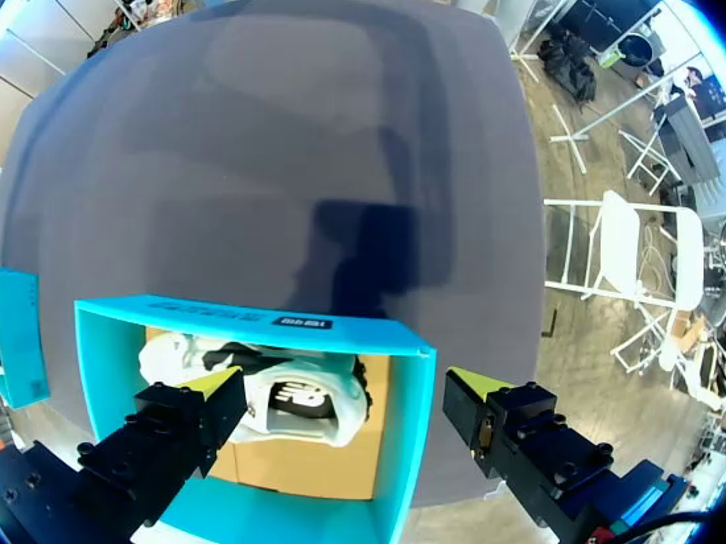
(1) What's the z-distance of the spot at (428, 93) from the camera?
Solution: 360 millimetres
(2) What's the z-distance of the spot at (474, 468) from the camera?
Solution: 346 millimetres
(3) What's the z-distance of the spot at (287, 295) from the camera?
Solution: 336 millimetres
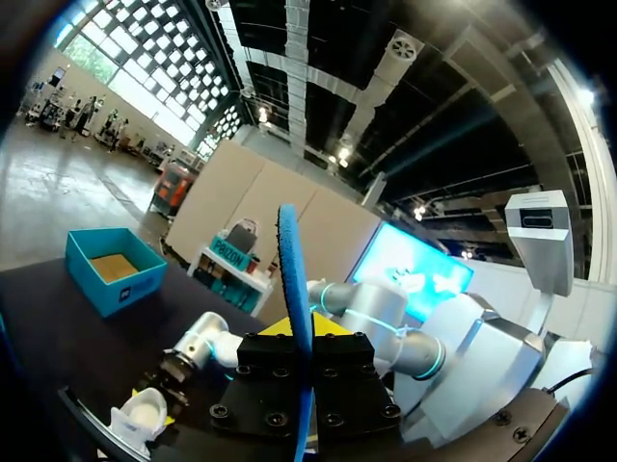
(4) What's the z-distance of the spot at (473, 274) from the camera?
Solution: 1358 millimetres
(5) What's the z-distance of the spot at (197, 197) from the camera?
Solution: 2533 millimetres
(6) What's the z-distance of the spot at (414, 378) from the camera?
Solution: 395 millimetres
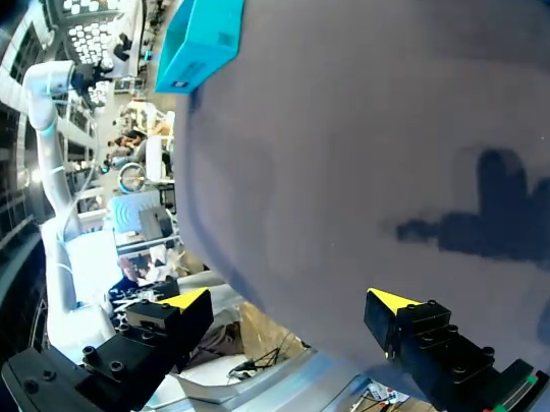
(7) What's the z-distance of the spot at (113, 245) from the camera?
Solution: 1527 millimetres
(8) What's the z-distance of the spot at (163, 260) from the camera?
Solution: 4023 millimetres
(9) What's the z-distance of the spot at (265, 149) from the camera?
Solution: 393 millimetres
